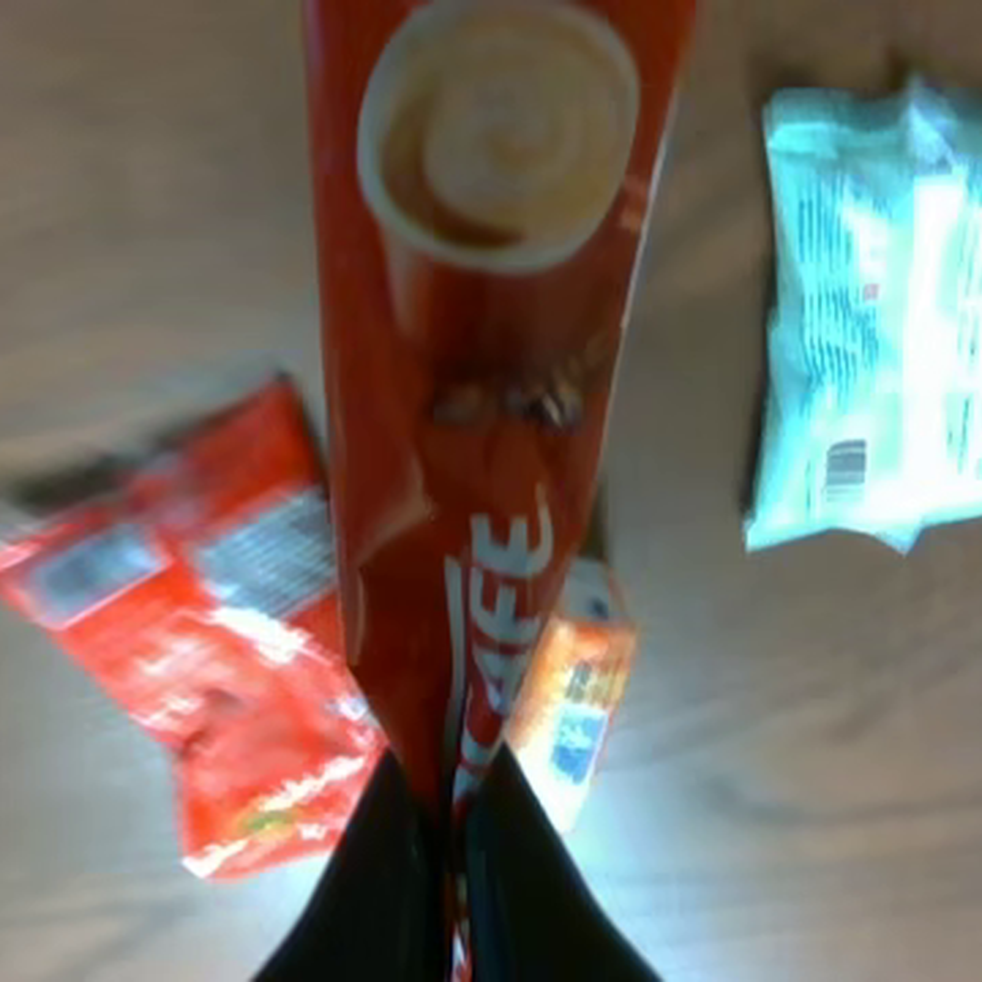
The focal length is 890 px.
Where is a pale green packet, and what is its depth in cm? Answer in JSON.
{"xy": [915, 175], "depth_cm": 23.8}
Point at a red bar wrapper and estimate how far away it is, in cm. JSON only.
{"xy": [170, 574], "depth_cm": 26.6}
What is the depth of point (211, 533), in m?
0.265
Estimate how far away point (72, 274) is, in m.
0.270
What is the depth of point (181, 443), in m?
0.289
